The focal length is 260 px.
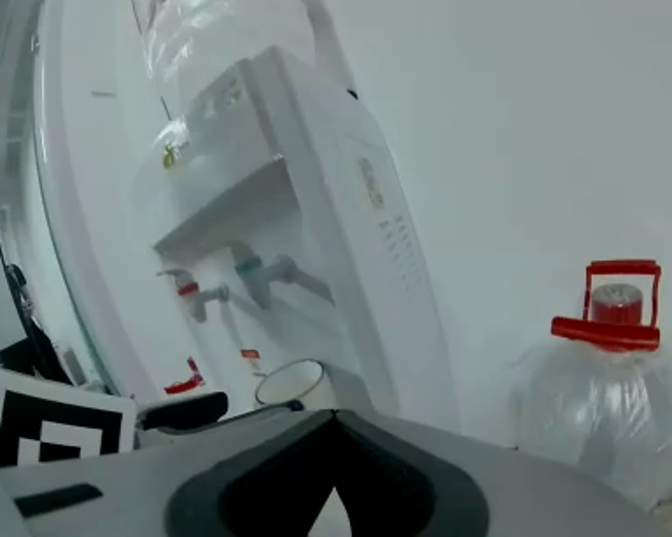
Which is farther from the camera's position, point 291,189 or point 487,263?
point 487,263

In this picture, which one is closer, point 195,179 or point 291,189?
point 291,189

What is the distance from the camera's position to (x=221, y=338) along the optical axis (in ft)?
1.13

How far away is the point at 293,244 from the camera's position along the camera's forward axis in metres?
0.24

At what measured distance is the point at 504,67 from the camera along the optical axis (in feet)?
0.99

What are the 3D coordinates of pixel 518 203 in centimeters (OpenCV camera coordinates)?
(28.0, -10.1, 35.2)

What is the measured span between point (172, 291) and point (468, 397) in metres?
0.56

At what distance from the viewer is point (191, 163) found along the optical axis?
9.22 inches

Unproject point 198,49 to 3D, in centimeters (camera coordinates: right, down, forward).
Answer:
(-17.0, -26.9, 25.1)

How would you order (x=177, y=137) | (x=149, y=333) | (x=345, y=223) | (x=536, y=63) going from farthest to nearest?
(x=149, y=333)
(x=536, y=63)
(x=177, y=137)
(x=345, y=223)

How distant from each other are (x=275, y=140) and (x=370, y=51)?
340 millimetres

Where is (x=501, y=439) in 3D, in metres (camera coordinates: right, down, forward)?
(0.363, 0.378, 0.462)

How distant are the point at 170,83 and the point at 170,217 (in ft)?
0.71

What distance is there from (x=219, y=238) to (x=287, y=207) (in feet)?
0.31

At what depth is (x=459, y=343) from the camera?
0.45 meters

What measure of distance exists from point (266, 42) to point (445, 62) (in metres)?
0.27

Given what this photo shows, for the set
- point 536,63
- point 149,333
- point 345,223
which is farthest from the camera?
point 149,333

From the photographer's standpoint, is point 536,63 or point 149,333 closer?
point 536,63

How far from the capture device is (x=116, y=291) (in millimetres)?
612

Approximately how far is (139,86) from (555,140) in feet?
3.42

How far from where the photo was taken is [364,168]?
282mm

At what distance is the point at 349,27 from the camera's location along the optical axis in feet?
1.22

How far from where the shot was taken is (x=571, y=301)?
0.34 meters
